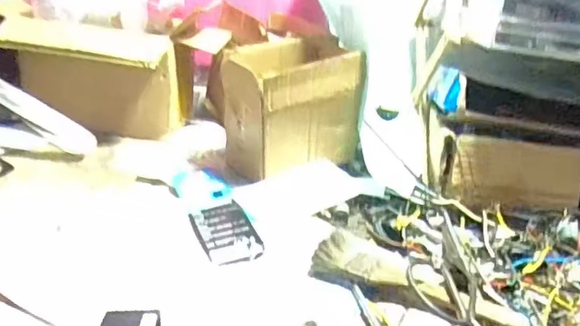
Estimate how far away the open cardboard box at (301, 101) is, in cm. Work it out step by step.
Opposite edges: (223, 110), (360, 110)
Physical size ≈ 16.7 cm
Size in pixels = 360 - 223 = 137 px
Focal length ≈ 560 px
Distance from the camera = focal length · physical size / size in pixels = 560 · 16.7 / 137 = 68.3 cm
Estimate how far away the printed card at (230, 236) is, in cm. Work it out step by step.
Opposite edges: (213, 207), (241, 262)
Physical size ≈ 6.3 cm
Size in pixels = √((241 - 213)² + (262 - 207)²) = 62 px
Distance from the camera = focal length · physical size / size in pixels = 560 · 6.3 / 62 = 56.9 cm
